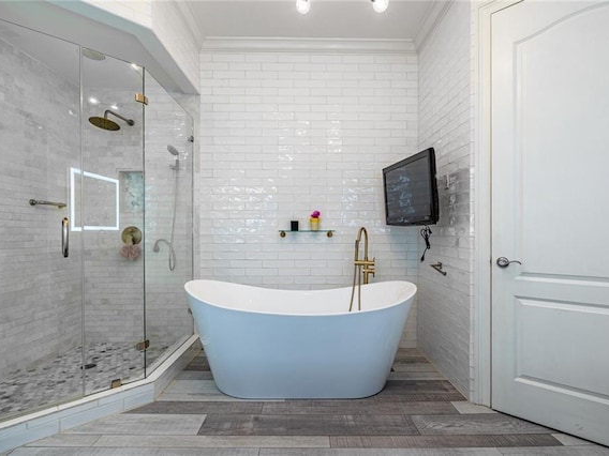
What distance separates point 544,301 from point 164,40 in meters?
2.99

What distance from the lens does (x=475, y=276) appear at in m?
2.06

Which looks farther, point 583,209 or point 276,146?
point 276,146

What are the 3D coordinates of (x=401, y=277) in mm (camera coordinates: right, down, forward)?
(927, 474, 3063)

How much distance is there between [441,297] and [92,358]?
8.76 feet

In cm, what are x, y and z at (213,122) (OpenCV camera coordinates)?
(-85, -100, 310)

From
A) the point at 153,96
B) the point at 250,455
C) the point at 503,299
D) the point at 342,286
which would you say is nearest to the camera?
the point at 250,455

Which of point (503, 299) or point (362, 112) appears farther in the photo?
point (362, 112)

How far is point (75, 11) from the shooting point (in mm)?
1981

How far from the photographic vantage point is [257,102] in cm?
307

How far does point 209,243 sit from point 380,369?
1.88m

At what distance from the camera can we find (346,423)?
186cm

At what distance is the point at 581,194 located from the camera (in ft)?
5.50

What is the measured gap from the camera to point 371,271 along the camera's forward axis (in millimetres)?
2591

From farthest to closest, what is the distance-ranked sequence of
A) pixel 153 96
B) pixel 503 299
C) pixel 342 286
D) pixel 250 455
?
pixel 342 286 > pixel 153 96 > pixel 503 299 > pixel 250 455

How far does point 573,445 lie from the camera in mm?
1646

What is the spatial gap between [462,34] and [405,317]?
198 centimetres

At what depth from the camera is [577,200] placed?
169 centimetres

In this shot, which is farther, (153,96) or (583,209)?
(153,96)

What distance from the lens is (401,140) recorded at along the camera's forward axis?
3.07 m

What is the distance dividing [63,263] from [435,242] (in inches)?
117

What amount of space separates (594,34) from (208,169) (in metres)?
2.85

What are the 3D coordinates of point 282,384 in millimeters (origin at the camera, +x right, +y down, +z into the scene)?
(-140, 1021, 2114)
